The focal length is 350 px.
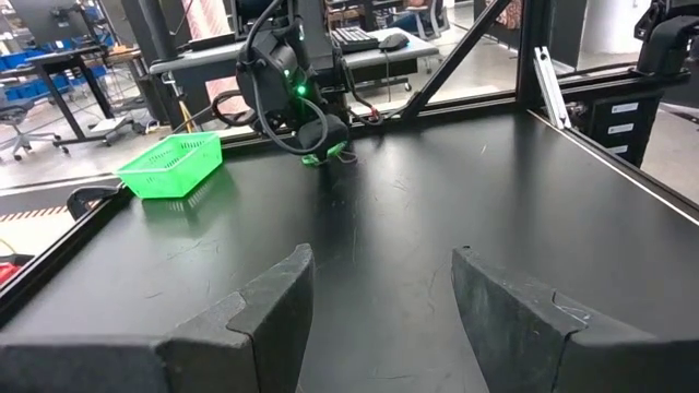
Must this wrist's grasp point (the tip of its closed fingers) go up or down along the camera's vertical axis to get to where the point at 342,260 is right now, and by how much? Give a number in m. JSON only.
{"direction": "down", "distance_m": 0.045}

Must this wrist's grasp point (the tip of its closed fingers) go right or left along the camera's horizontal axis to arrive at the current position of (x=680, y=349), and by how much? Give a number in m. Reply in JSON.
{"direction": "right", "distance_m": 0.026}

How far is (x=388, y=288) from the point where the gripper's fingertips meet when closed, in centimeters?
23.1

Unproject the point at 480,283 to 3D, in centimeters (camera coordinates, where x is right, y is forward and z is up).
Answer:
(3.1, 8.5, -2.0)

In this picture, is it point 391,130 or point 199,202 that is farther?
point 391,130

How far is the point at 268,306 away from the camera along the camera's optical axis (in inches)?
2.71

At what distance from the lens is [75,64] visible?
138.14 inches

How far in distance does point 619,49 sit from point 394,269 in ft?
14.439

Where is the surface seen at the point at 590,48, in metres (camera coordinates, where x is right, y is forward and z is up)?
(2.507, 3.688, 1.597)

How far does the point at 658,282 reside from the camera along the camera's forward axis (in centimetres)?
28.9

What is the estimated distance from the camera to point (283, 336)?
2.91 inches

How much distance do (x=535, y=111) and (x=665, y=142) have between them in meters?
2.331

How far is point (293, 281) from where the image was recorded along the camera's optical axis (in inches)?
3.18

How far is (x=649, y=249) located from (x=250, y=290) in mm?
383

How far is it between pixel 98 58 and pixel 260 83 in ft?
14.632

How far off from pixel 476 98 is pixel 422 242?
435mm

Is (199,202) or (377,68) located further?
(377,68)

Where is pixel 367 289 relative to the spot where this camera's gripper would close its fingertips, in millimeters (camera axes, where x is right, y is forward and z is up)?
(4, 224, -65)

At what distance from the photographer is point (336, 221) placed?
43.9 centimetres

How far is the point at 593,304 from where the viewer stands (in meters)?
0.281

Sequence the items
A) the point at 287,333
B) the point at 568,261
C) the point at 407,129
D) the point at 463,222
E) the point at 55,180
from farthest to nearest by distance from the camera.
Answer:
the point at 55,180 > the point at 407,129 > the point at 463,222 > the point at 568,261 > the point at 287,333

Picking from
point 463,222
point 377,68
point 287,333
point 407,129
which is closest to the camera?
point 287,333

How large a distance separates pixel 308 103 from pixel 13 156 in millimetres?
5038

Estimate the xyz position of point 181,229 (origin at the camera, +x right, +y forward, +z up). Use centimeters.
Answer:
(-23.2, 47.9, -4.0)

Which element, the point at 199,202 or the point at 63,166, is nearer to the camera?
the point at 199,202

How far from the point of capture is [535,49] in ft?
1.996

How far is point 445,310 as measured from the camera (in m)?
0.298
